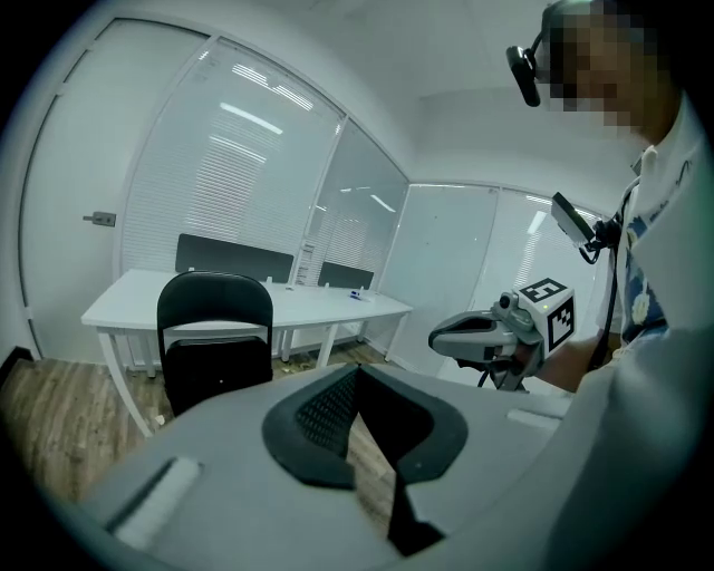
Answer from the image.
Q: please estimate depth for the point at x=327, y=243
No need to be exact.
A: around 145 centimeters
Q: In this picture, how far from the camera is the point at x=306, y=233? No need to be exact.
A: around 128 centimeters
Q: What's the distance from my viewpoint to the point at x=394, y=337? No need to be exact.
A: around 194 centimeters
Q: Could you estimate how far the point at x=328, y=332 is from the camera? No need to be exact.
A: around 104 centimeters
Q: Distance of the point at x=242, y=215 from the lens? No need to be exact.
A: around 92 centimeters
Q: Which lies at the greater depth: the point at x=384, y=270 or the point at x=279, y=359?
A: the point at x=384, y=270
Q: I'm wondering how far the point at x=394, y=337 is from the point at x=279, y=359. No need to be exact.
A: around 130 centimeters
